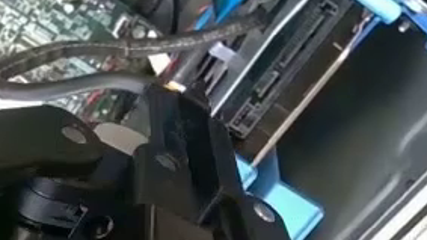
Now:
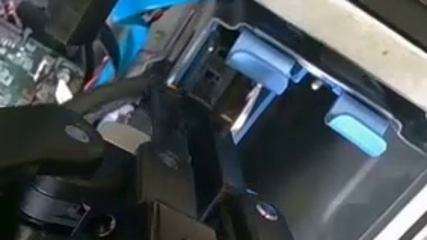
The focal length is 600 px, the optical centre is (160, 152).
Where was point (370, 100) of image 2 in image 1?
out of view
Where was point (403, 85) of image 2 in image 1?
out of view
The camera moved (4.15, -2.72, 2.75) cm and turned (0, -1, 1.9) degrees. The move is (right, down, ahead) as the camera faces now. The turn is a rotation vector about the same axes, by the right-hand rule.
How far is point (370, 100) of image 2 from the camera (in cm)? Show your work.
In image 1: out of view, so can't triangulate
Depth ≈ 15.5 cm
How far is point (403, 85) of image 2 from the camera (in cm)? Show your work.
In image 1: out of view, so can't triangulate
Depth ≈ 13.7 cm
